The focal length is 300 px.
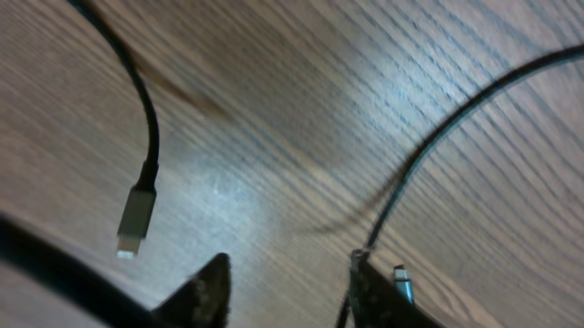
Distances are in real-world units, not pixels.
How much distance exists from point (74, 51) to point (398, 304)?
0.191m

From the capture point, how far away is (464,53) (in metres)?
0.145

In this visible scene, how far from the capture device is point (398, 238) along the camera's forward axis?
0.634ft

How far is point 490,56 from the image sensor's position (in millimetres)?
145

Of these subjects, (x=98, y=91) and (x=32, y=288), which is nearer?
(x=98, y=91)

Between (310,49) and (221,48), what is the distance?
0.150 ft

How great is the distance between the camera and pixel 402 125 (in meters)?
0.162

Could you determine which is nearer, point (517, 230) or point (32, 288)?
point (517, 230)

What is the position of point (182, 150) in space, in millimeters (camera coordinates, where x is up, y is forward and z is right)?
(8, 177, -66)

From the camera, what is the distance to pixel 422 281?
207mm

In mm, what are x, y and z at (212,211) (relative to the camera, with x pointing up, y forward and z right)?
(-31, 194, -53)

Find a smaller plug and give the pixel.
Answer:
(402,282)

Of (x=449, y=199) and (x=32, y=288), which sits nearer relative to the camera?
(x=449, y=199)

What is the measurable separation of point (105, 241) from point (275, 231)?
124 millimetres

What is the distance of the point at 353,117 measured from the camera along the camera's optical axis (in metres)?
0.162

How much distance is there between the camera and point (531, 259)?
0.633 feet

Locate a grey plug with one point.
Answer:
(134, 221)

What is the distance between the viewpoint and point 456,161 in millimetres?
169

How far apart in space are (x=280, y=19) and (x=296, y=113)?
0.048m
